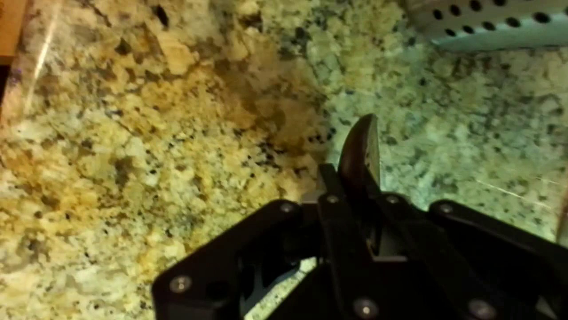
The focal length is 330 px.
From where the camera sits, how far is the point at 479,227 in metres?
0.106

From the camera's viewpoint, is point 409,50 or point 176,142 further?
point 409,50

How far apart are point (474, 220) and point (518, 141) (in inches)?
9.21

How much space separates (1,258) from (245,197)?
0.154 meters

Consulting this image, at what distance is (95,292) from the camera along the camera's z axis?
0.726 feet

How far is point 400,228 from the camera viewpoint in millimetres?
101

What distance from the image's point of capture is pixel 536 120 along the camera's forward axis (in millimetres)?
290

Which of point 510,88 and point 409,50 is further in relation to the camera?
point 510,88

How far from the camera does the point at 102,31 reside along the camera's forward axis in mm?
187

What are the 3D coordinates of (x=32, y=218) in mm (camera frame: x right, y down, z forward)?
(-156, 36, 201)

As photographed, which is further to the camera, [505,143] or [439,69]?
[505,143]

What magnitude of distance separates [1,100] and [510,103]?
0.365m

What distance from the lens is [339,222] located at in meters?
0.103

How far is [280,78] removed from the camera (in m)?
0.220

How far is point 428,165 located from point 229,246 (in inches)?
8.70

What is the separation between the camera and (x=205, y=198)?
0.226 m

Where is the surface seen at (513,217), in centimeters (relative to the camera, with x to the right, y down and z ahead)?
(21.6, 5.4, 31.0)
